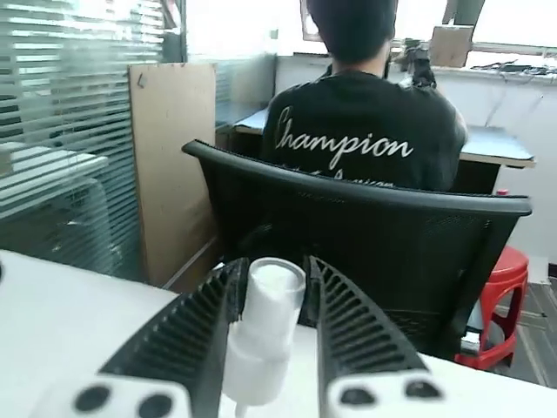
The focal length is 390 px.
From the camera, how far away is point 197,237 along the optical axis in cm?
144.9

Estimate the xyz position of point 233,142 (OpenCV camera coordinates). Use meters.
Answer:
(-0.239, -0.303, 1.773)

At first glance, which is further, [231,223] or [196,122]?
[196,122]

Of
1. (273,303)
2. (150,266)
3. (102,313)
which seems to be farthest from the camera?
(150,266)

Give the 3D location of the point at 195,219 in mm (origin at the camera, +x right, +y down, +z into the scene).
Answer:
(-328, 35, 1411)

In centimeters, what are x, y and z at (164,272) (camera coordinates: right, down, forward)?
(-40.2, 20.6, 129.1)

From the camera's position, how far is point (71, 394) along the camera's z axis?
2.75 inches

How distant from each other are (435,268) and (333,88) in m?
0.41

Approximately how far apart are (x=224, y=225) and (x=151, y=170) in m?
0.56

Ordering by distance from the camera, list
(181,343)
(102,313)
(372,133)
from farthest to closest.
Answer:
(372,133) → (102,313) → (181,343)

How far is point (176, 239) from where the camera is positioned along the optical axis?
131.6cm

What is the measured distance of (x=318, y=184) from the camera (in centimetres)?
53.2

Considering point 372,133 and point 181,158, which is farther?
point 181,158

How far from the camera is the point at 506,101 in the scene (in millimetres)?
1901

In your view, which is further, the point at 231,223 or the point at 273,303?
the point at 231,223

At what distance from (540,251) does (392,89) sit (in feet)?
5.86

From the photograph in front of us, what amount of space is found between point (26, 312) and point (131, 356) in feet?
1.72

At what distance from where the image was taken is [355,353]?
89 millimetres

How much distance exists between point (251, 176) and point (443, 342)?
1.398ft

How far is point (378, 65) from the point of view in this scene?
0.84 meters

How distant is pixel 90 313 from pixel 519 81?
2049mm

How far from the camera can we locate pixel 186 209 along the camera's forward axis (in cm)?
134.4

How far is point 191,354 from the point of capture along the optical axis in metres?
0.09
